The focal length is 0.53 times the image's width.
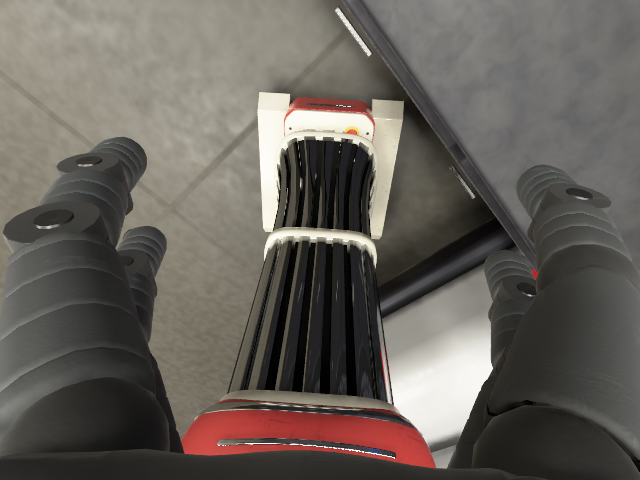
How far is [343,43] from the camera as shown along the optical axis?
3.749 feet

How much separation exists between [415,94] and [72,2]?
47.96 inches

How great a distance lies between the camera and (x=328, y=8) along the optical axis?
109.0cm

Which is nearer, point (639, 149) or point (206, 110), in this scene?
point (639, 149)

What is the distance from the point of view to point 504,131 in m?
0.449

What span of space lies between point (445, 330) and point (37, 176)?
171.4 cm

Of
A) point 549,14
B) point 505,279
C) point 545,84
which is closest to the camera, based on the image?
point 505,279

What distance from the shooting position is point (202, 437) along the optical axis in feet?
1.364

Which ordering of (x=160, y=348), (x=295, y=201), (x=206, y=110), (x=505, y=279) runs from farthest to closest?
1. (x=160, y=348)
2. (x=206, y=110)
3. (x=295, y=201)
4. (x=505, y=279)

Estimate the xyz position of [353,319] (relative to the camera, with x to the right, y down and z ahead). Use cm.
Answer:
(5.6, 13.3, 58.2)

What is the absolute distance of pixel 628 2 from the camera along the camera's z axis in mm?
368

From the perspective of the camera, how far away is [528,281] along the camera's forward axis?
0.125 meters

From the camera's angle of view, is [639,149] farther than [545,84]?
Yes

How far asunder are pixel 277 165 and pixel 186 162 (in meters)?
0.508

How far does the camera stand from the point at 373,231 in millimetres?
1395

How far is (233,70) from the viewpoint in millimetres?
1203

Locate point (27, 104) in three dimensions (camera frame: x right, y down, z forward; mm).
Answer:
(-1090, -505, 1299)

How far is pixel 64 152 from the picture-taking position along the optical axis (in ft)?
4.596

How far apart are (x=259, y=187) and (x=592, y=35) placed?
3.940ft

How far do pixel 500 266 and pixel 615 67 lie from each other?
0.435 metres

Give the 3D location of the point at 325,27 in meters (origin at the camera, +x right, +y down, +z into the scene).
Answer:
(0.018, -0.682, 1.120)

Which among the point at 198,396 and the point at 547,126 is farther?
the point at 198,396

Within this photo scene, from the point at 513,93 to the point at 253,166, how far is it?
3.625 ft
